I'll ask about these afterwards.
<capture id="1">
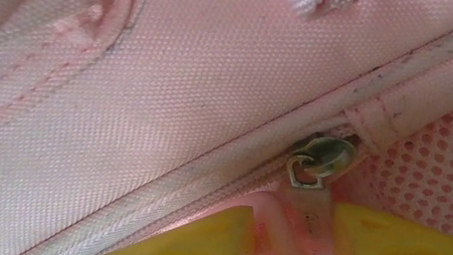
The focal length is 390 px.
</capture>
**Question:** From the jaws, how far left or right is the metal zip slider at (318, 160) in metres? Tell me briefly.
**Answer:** Approximately 0.005 meters right.

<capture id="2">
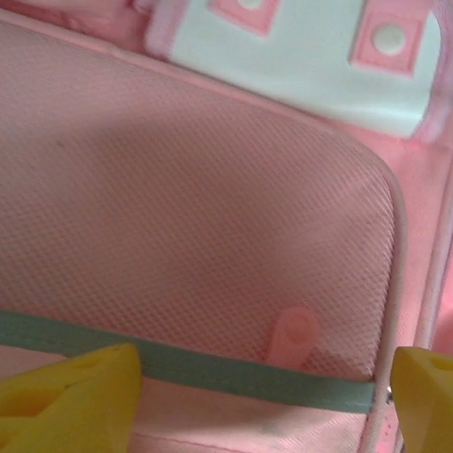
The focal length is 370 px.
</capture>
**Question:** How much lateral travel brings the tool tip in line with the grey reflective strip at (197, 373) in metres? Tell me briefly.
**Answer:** 0.020 meters left to line up with the grey reflective strip at (197, 373).

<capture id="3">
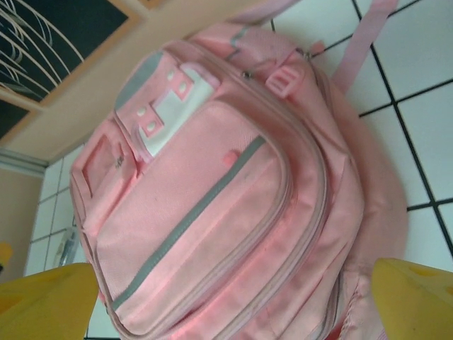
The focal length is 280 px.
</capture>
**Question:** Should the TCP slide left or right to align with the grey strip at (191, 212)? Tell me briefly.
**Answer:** Pretty sure it's left.

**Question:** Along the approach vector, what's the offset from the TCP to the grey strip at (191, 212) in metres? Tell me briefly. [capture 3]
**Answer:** 0.138 meters or so.

